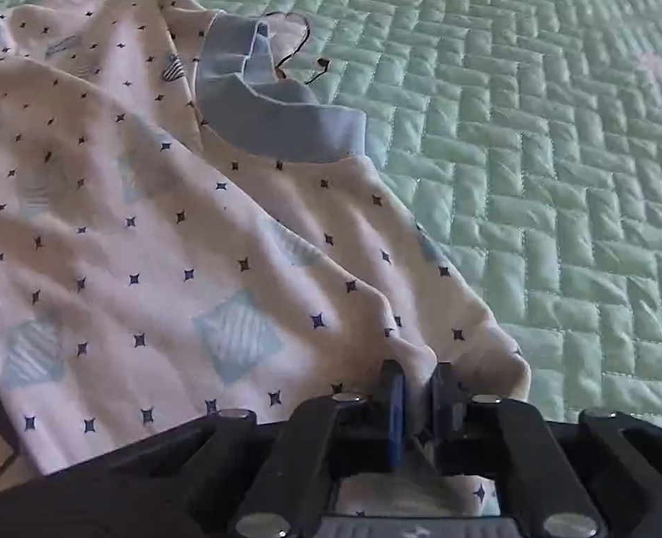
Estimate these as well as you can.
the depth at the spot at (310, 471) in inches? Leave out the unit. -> 2.9
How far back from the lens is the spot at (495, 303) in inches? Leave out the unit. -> 7.3
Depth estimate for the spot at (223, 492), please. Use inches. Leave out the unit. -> 2.9
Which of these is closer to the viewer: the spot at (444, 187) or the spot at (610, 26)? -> spot at (444, 187)
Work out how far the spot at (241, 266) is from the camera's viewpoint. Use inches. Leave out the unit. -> 7.0
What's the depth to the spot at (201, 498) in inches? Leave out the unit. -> 2.6
